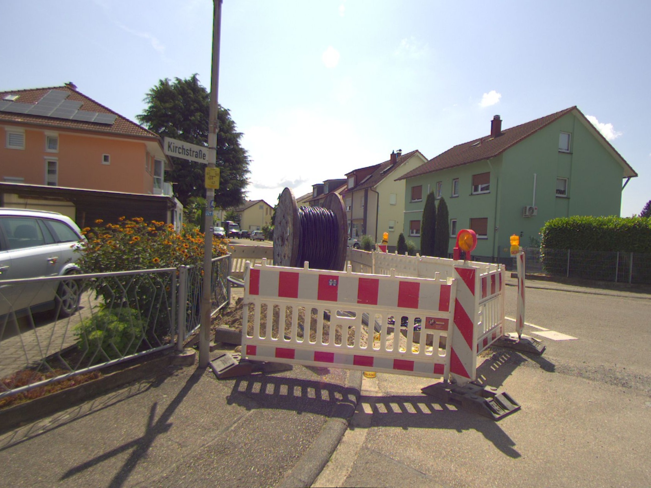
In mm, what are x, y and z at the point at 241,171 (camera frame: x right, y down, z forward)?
(-9932, -8372, 48520)

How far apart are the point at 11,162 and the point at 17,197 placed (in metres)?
13.5

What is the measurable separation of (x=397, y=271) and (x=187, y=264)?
499cm

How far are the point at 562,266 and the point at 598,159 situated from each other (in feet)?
48.4

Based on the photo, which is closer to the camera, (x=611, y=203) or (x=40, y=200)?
(x=40, y=200)

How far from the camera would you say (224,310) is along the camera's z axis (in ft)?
19.3

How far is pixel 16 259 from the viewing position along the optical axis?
4.92 m

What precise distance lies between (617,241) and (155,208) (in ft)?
53.0

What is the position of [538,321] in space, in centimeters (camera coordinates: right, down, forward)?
(377, 132, 690)

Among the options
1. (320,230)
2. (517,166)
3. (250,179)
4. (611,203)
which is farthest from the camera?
(250,179)

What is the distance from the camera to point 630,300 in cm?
988

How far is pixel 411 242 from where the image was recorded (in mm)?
28699

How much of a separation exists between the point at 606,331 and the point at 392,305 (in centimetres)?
466

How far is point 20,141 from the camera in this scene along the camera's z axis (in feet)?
81.8

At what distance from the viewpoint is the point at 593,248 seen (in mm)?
14698

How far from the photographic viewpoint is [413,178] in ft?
108

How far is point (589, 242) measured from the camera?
1472 cm

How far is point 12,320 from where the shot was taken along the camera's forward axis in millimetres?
5559

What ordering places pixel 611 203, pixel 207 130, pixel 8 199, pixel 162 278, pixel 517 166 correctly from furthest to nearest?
1. pixel 611 203
2. pixel 517 166
3. pixel 8 199
4. pixel 162 278
5. pixel 207 130

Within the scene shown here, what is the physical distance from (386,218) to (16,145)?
30220 mm

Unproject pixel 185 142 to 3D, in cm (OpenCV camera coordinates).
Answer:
(-133, -93, 389)

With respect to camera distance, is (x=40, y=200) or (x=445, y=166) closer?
(x=40, y=200)
